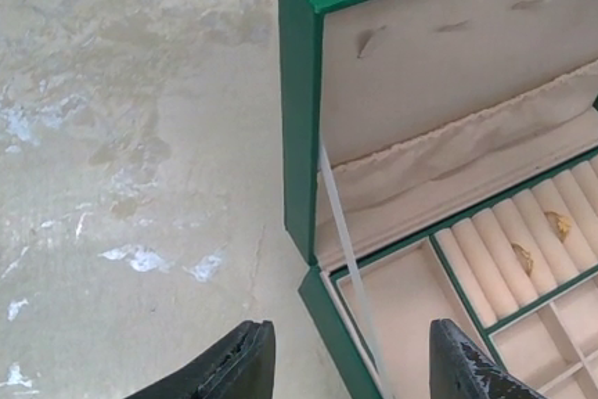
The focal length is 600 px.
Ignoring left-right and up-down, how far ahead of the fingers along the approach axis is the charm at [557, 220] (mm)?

172 mm.

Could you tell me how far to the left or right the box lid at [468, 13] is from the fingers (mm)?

44 mm to the right, roughly.

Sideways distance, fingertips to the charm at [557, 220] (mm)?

Estimate: 117 mm to the right.

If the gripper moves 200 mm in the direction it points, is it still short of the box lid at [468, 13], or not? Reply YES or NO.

NO

